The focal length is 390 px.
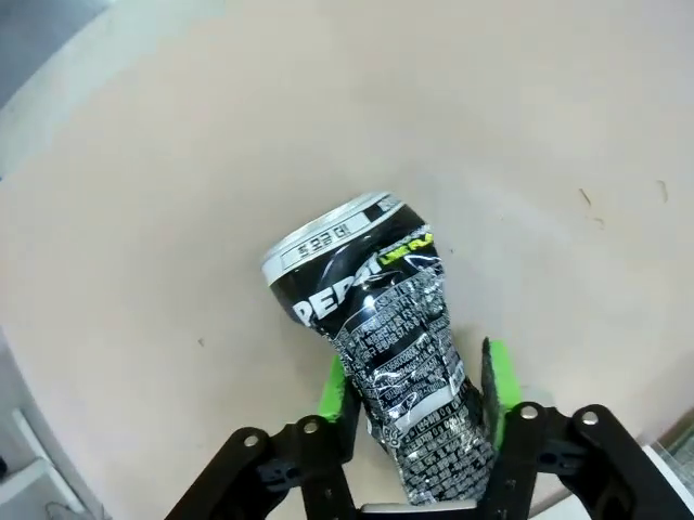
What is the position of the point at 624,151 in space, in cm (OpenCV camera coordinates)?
(14.5, -6.0, 16.4)

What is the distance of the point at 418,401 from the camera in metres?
0.127

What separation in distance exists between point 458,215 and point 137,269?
5.94 inches

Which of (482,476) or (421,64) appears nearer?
(482,476)

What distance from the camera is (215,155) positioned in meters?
0.167

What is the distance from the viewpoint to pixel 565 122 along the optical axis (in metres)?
0.164

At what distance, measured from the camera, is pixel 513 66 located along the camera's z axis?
0.163m

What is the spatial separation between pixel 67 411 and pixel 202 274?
12.5cm

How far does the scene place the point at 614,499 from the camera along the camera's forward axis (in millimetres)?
64

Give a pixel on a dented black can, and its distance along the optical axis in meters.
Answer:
[380, 314], 0.122 meters

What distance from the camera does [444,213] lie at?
0.167m

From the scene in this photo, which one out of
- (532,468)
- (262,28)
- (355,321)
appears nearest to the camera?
(532,468)

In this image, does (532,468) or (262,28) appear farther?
(262,28)

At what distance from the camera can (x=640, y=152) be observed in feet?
0.538

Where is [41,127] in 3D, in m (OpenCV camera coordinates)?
(-0.174, -0.079, 0.166)

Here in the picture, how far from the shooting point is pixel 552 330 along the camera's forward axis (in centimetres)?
17.0

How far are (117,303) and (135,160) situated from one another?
71 millimetres

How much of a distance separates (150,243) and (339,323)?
10.7 cm
